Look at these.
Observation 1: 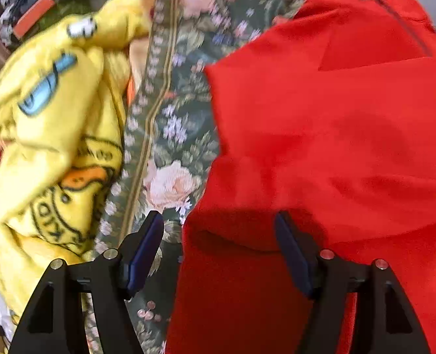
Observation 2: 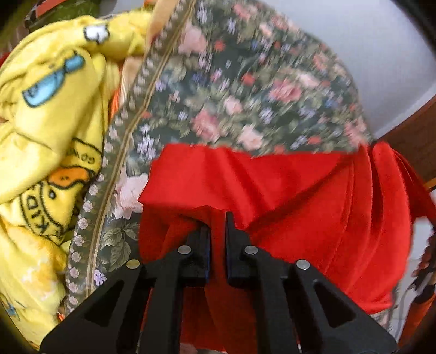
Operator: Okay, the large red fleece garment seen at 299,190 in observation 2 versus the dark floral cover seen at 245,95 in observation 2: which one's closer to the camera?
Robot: The large red fleece garment.
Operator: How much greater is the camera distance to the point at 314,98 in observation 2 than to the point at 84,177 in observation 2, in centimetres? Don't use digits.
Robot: Twelve centimetres.
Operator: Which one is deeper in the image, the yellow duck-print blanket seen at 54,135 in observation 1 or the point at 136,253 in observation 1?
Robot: The yellow duck-print blanket seen at 54,135 in observation 1.
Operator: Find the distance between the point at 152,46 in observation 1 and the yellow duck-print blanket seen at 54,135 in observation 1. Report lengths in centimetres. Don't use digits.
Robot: Seventeen centimetres.
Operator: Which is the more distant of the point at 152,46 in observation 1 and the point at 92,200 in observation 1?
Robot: The point at 152,46 in observation 1.
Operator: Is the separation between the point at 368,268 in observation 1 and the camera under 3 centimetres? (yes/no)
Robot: No.
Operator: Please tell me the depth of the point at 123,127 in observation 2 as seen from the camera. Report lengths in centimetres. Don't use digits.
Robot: Seventeen centimetres.
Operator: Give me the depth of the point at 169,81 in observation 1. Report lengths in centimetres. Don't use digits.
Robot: Twenty-two centimetres.
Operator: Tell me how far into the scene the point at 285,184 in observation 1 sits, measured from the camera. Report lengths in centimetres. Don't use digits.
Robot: Thirteen centimetres.
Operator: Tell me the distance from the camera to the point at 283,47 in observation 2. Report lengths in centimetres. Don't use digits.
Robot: Twenty-eight centimetres.
